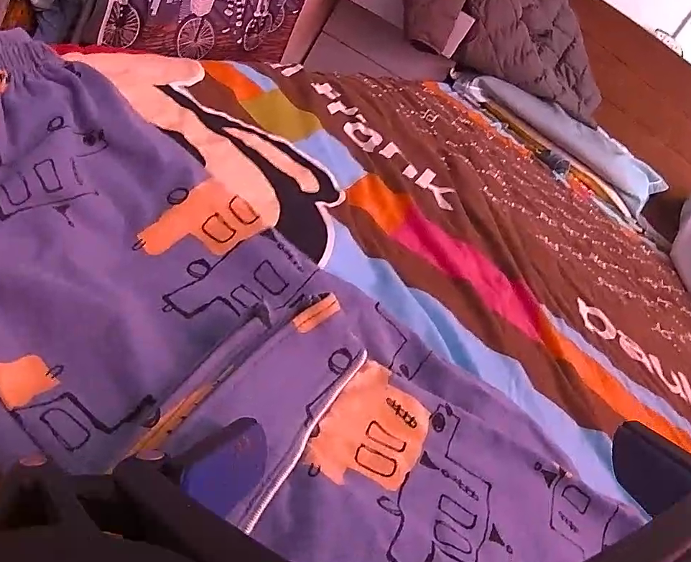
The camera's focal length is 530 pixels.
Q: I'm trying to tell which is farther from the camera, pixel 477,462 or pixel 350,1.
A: pixel 350,1
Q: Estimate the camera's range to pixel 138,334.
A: roughly 0.6ft
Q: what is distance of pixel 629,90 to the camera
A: roughly 5.1ft
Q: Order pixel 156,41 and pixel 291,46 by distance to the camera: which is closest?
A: pixel 156,41
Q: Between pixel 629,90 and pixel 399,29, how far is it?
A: roughly 2.7ft
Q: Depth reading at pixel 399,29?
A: roughly 4.5ft
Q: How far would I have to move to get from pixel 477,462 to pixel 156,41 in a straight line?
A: roughly 3.0ft
